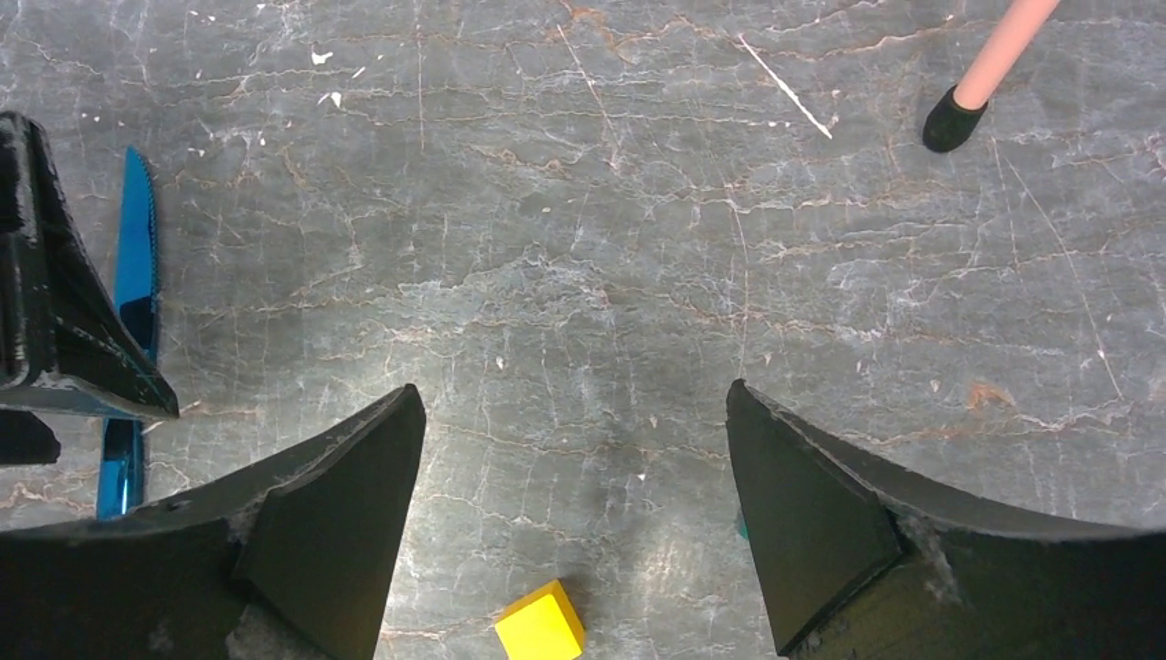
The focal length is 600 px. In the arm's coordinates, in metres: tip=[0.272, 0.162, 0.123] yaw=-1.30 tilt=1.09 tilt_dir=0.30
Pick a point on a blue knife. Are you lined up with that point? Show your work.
Blue knife: at (135, 285)
Where the gripper would land if it went straight down: (590, 423)
Error right in the image ≈ -0.216 m
Error up in the image ≈ 0.065 m
Image right, in the arm's axes = (cos(yaw), sin(yaw)) = (cos(-1.30), sin(-1.30)) = (0.267, -0.964)
Image up, in the arm's axes = (-sin(yaw), cos(yaw)) = (0.964, 0.267)
Move = error right × image right + error up × image up = -0.216 × (0.267, -0.964) + 0.065 × (0.964, 0.267) = (0.005, 0.226) m
Goal = tip + move = (0.272, 0.162) + (0.005, 0.226) = (0.277, 0.388) m
Length of the move = √(0.005² + 0.226²) = 0.226 m
Lined up (within 0.02 m)? 0.226 ≥ 0.02, so no
